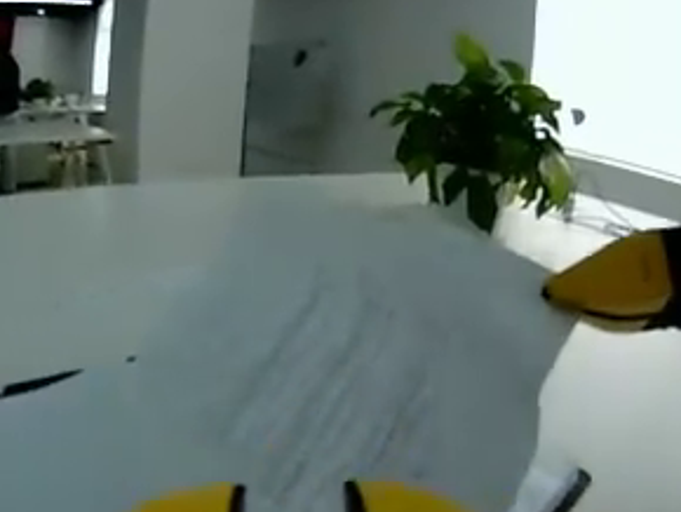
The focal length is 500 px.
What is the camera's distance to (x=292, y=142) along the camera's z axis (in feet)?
12.118

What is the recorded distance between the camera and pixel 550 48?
2303 mm

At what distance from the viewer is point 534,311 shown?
0.184 meters

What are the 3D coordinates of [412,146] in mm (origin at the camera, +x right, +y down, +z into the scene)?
(143, -215, 955)

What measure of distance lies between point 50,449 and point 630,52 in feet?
8.706

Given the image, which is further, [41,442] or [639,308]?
[41,442]

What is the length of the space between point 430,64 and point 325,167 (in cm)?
110.0

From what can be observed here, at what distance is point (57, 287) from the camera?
0.485 m

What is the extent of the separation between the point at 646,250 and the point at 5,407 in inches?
15.09

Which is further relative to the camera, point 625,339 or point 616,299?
point 625,339

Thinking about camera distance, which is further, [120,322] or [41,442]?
[120,322]

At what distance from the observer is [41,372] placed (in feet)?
1.102

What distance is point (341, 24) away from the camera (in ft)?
10.622

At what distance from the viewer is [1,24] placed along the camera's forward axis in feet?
16.020

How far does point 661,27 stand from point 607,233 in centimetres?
155.1

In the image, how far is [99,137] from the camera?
2.251 meters

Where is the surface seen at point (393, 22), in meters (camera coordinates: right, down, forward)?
(0.366, -1.511, 2.949)

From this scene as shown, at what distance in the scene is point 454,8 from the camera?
2639 mm

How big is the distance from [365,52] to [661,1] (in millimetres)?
1950

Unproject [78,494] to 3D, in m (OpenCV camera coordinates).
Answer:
(-0.144, 0.136, 0.226)

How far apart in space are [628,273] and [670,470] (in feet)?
0.874

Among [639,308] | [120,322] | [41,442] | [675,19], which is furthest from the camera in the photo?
[675,19]

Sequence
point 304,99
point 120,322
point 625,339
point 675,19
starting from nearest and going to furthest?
point 120,322, point 625,339, point 675,19, point 304,99
